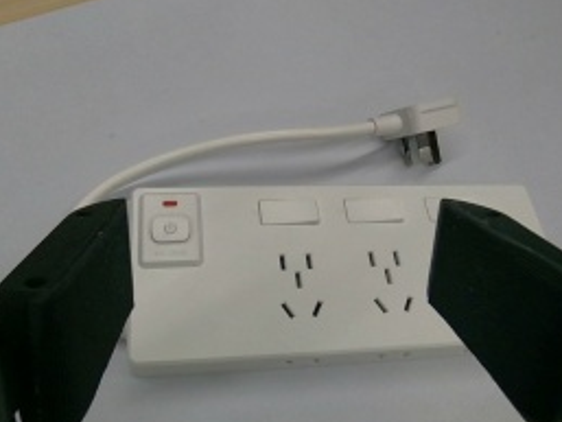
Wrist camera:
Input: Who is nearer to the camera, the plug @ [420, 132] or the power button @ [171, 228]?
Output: The power button
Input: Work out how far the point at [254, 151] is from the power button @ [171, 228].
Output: 0.083 m
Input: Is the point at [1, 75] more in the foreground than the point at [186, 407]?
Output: Nope
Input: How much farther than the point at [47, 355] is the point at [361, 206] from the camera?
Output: 0.175 m
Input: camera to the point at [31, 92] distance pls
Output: 0.273 m
